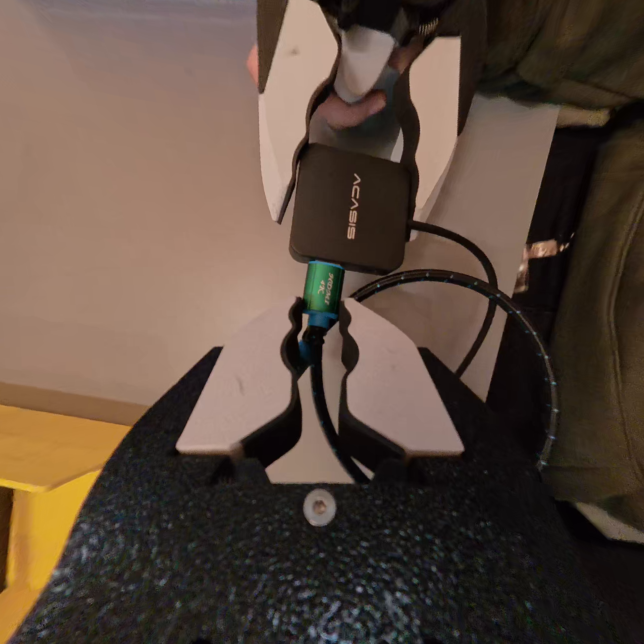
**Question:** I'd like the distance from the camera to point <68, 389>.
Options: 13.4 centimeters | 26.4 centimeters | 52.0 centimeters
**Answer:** 26.4 centimeters

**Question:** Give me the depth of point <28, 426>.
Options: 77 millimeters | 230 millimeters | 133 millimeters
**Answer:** 230 millimeters

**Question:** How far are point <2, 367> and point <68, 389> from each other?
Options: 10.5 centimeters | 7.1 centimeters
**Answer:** 7.1 centimeters

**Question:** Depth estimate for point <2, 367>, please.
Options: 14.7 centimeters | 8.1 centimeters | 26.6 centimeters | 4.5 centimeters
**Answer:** 26.6 centimeters

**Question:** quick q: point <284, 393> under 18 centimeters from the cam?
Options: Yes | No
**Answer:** Yes

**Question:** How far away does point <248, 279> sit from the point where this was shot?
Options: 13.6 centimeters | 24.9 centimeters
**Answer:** 24.9 centimeters

